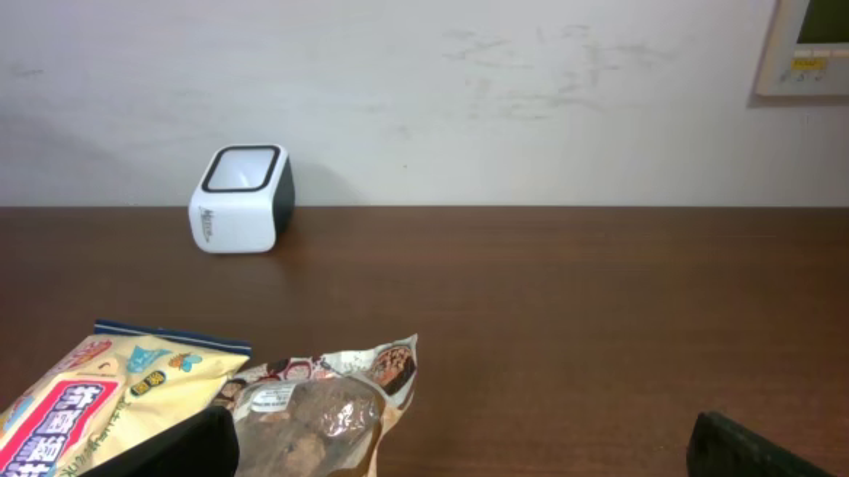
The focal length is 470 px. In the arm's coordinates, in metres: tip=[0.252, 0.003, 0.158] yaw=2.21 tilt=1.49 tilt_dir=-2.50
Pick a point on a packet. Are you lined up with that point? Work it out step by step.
Packet: pixel (140, 375)
Where the gripper would land, going straight down: below the picture
Offset right in the picture ≈ -0.208 m
Offset up in the picture ≈ 0.157 m
Picture right, in the arm's axes = (cos(yaw), sin(yaw)) = (cos(2.21), sin(2.21)) = (-0.597, 0.803)
Picture up, in the arm's axes = (-sin(yaw), cos(yaw)) = (-0.803, -0.597)
Move = offset right × picture right + offset up × picture up = -0.208 × (-0.597, 0.803) + 0.157 × (-0.803, -0.597) = (-0.002, -0.261) m
Target = tip + move = (0.252, 0.003) + (-0.002, -0.261) = (0.250, -0.258) m
Length of the move = √((-0.002)² + (-0.261)²) = 0.261 m
Lined up (within 0.02 m)? 0.261 ≥ 0.02, so no
